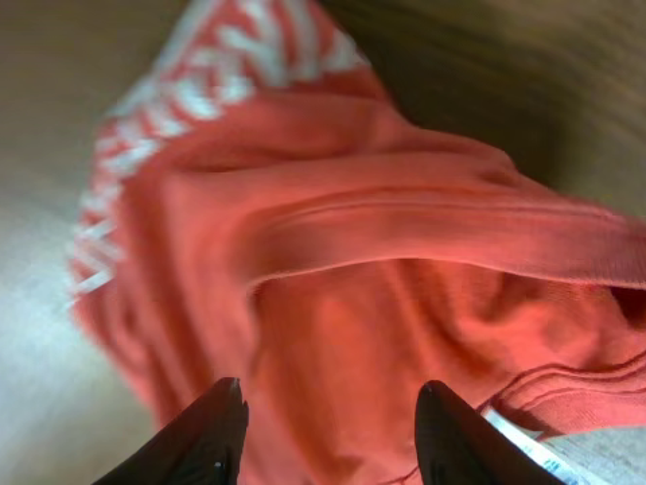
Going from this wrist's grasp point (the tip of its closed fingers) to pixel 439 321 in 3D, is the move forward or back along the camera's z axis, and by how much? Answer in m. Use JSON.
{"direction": "forward", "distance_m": 0.045}

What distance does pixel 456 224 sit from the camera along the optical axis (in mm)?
119

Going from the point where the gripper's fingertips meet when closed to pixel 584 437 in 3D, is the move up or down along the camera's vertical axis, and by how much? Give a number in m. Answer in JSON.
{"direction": "down", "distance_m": 0.052}

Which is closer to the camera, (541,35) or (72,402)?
(541,35)

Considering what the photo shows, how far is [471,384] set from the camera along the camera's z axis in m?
0.14

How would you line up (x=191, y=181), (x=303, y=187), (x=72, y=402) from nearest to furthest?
(x=303, y=187)
(x=191, y=181)
(x=72, y=402)

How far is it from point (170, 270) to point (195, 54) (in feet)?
0.28

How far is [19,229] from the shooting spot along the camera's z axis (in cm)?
26.8

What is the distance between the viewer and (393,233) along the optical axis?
126mm

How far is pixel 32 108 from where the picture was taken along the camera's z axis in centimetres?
24.9

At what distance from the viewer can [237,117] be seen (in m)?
0.16

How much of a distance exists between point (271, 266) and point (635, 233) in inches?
3.97

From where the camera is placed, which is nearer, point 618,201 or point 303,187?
point 303,187

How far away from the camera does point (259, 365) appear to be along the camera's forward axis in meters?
0.16

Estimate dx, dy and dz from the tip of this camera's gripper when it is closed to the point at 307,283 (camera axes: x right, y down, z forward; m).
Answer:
(-0.006, -0.020, 0.056)

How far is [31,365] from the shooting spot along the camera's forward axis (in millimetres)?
286

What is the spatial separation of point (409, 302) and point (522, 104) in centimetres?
9.9

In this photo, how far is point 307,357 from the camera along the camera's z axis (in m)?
0.16

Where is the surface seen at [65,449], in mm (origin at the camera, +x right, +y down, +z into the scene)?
(-172, 138, 291)

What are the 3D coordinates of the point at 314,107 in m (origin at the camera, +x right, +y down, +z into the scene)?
(-0.003, -0.046, 0.150)

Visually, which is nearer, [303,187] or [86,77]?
[303,187]

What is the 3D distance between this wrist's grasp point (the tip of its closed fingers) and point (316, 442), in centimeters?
7.9

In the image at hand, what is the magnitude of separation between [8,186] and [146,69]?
0.12 m

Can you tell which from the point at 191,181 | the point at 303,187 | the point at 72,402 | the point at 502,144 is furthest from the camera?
the point at 72,402

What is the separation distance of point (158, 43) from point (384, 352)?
186 millimetres

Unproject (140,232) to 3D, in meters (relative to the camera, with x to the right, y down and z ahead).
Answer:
(-0.074, -0.004, 0.178)

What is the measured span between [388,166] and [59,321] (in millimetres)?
242
